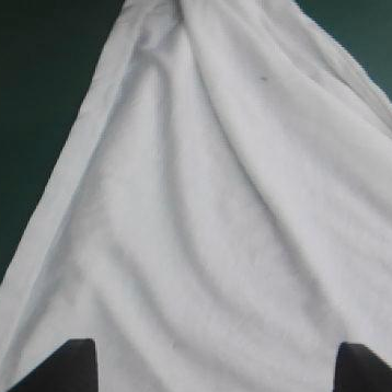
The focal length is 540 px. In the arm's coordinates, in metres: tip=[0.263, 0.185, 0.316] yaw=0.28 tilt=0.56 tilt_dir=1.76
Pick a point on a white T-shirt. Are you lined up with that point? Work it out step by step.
White T-shirt: pixel (277, 252)
Spot straight below the gripper: (188, 355)
Error right in the image ≈ 0.057 m
Error up in the image ≈ 0.069 m
Image right, in the arm's axes = (cos(yaw), sin(yaw)) = (cos(0.28), sin(0.28)) = (0.961, 0.276)
Image up, in the arm's axes = (-sin(yaw), cos(yaw)) = (-0.276, 0.961)
Move = error right × image right + error up × image up = 0.057 × (0.961, 0.276) + 0.069 × (-0.276, 0.961) = (0.036, 0.082) m
New position = tip + move = (0.263, 0.185) + (0.036, 0.082) = (0.299, 0.267) m
Length of the move = √(0.036² + 0.082²) = 0.090 m
Lined up (within 0.02 m)? 0.090 ≥ 0.02, so no
